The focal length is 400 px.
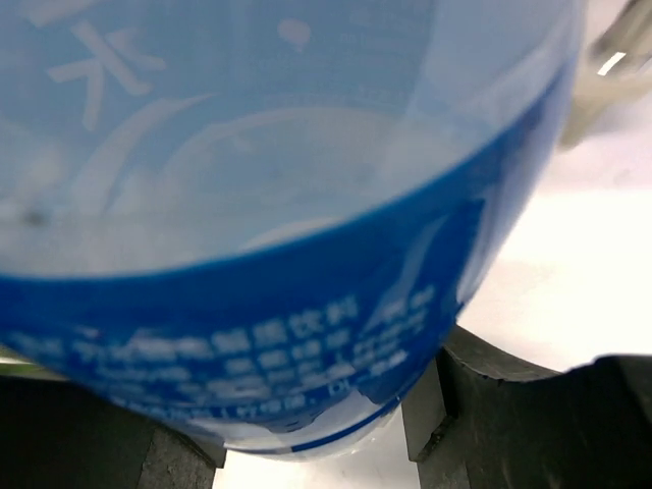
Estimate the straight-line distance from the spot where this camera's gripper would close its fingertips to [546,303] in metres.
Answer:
0.14

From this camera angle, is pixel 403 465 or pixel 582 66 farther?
pixel 582 66

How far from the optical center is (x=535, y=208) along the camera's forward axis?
240 mm

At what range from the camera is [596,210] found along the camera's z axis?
24.0 centimetres

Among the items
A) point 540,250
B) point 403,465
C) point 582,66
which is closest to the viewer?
point 403,465

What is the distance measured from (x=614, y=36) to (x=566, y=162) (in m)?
0.07

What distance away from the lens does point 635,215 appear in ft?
0.78

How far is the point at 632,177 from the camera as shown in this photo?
0.25 meters

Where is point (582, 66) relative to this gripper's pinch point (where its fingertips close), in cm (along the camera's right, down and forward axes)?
(13.3, -10.9, 5.5)

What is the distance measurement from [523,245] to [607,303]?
5.3 cm

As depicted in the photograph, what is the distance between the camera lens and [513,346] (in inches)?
8.07

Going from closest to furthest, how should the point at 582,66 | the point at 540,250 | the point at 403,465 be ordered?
the point at 403,465 → the point at 582,66 → the point at 540,250

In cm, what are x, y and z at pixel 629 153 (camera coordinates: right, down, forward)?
(19.2, -5.8, 25.8)

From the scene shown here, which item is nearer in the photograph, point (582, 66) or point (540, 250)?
point (582, 66)

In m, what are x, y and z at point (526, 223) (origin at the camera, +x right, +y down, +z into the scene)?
(0.113, -0.011, 0.236)

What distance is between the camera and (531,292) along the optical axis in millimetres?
217

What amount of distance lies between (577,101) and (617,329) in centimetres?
12.8

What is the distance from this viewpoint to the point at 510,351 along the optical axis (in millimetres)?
204

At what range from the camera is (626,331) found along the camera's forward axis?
0.21m

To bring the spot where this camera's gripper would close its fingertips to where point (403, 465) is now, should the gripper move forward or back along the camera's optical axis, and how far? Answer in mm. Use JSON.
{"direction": "back", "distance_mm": 120}

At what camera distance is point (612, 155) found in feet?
0.84

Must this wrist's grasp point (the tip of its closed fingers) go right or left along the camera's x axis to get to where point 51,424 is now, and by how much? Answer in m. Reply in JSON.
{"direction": "left", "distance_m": 0.017}

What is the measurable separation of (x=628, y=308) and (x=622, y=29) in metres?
0.14

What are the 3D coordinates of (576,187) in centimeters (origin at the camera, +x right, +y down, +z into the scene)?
(15.0, -3.4, 24.7)

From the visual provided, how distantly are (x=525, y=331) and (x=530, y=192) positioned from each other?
92 mm

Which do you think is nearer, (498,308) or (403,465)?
(403,465)

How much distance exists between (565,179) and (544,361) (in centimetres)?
11.7
